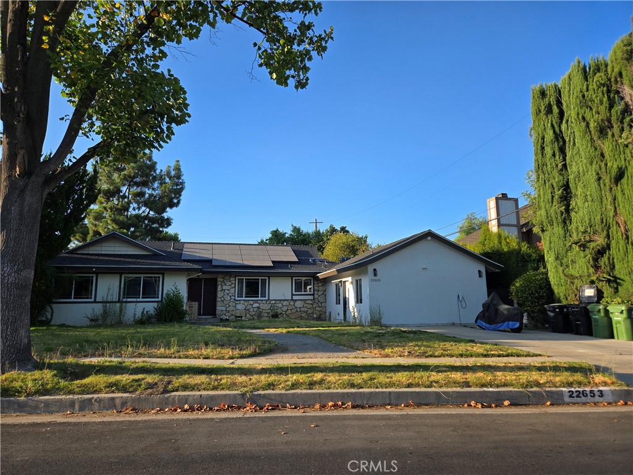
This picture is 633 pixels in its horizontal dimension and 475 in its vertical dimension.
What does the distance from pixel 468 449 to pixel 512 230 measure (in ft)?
90.9

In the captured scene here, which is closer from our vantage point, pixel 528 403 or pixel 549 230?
pixel 528 403

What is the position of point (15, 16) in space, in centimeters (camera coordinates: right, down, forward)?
(-520, -381, 698)

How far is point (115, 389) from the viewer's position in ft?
19.9

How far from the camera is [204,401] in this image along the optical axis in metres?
5.83

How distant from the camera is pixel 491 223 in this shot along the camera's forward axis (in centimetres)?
2873

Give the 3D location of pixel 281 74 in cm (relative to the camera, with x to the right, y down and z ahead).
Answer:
(-74, -345, 856)

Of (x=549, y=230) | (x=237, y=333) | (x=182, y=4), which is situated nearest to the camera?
(x=182, y=4)

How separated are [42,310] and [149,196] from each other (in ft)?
80.3

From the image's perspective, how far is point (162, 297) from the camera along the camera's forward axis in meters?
19.8

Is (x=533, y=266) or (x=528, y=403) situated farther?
(x=533, y=266)

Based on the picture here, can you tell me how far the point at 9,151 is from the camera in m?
7.01

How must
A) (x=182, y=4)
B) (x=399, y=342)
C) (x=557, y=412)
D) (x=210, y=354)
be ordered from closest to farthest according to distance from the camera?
(x=557, y=412)
(x=182, y=4)
(x=210, y=354)
(x=399, y=342)

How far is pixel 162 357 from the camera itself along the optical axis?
8617mm

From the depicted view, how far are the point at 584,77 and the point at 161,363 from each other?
17.6m

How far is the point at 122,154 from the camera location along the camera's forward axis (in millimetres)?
9078

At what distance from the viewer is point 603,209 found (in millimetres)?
14656

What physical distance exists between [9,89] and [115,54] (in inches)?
73.2

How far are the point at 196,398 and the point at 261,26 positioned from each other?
681cm

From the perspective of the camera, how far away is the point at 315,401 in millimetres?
5898

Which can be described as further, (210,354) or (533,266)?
(533,266)

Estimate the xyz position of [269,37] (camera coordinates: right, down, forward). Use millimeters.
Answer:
(-945, -4049, 8188)

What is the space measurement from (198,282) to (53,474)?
19926 mm
